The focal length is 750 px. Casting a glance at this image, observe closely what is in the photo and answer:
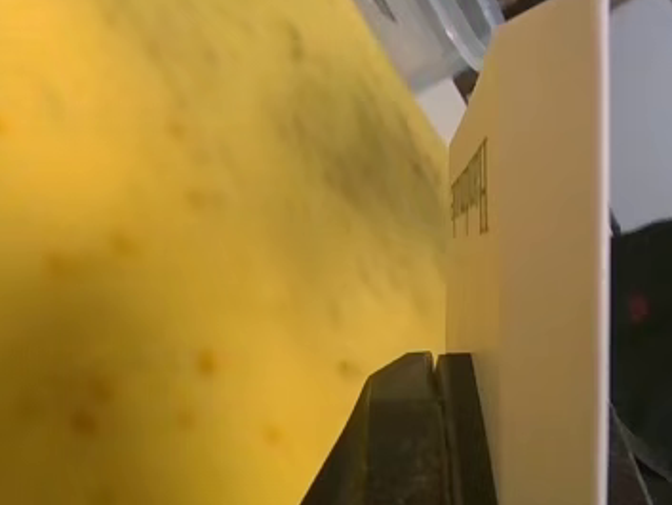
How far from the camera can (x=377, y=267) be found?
0.293m

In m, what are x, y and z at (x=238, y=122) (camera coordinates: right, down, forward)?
(-0.032, -0.043, 0.260)

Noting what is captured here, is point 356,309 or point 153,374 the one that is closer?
point 153,374

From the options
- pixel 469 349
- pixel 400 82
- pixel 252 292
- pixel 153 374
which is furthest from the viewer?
pixel 400 82

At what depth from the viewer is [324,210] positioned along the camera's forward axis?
0.281m

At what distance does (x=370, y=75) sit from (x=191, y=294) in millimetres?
225

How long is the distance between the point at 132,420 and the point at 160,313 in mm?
32

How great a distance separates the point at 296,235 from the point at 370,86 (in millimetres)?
151

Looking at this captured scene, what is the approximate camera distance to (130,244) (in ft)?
0.614

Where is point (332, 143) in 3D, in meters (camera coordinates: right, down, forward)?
(-0.001, -0.044, 0.313)

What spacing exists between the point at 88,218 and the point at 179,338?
3.4 centimetres

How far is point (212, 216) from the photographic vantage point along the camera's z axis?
0.221 m

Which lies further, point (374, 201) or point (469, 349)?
point (374, 201)

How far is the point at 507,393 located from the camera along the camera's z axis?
0.059 metres

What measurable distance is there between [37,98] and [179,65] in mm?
67

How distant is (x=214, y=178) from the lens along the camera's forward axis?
0.761 ft

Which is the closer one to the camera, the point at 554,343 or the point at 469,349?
the point at 554,343

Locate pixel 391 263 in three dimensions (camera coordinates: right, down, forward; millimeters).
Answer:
(23, 5, 306)

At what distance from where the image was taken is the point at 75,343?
157mm

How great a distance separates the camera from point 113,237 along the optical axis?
0.183 m

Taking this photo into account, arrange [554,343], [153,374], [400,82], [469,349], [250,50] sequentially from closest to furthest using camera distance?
[554,343] → [469,349] → [153,374] → [250,50] → [400,82]

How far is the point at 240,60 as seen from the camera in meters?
0.283

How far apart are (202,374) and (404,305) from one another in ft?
0.420
